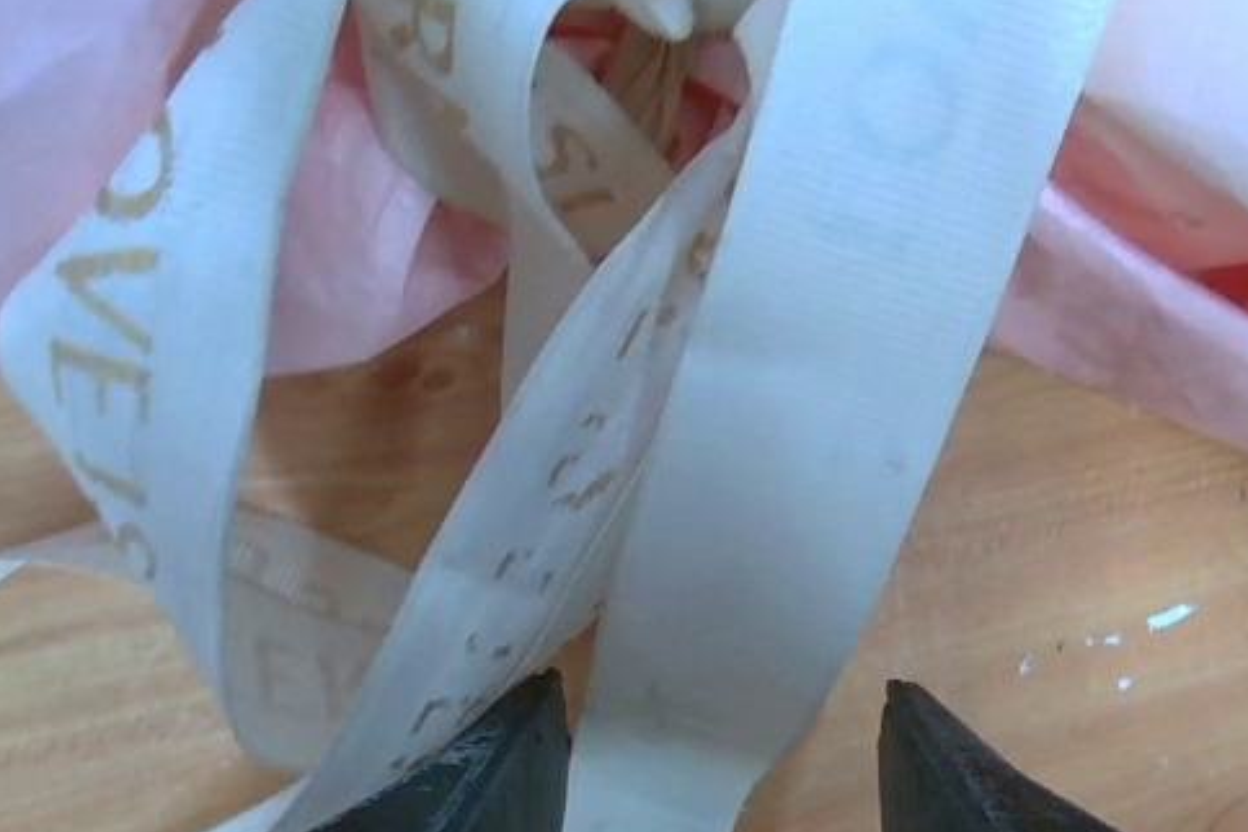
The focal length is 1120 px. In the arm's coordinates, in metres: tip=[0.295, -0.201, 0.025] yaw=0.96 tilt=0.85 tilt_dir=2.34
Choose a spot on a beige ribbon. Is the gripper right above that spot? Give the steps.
Beige ribbon: pixel (781, 487)
Where the gripper would land: (722, 704)
Error right in the image ≈ -0.003 m
Error up in the image ≈ 0.029 m
Image right, in the arm's axes = (cos(yaw), sin(yaw)) = (cos(0.96), sin(0.96)) = (0.574, 0.819)
Image up, in the arm's axes = (-sin(yaw), cos(yaw)) = (-0.819, 0.574)
Move = error right * image right + error up * image up = -0.003 * (0.574, 0.819) + 0.029 * (-0.819, 0.574) = (-0.025, 0.014) m
Goal = tip + move = (0.295, -0.201) + (-0.025, 0.014) = (0.270, -0.187) m
Distance to move = sqrt((-0.025)^2 + 0.014^2) = 0.029 m
Lined up (within 0.02 m)? 0.029 >= 0.02, so no
